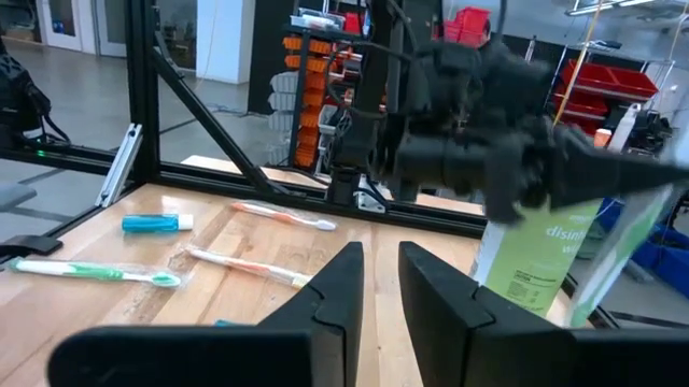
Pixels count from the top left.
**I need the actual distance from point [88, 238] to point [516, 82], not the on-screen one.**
53 cm

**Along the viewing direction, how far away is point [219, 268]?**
45 cm

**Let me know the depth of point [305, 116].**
258 cm

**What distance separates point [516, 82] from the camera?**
28 cm

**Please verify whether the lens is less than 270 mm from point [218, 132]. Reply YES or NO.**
NO

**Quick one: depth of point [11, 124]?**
60 cm

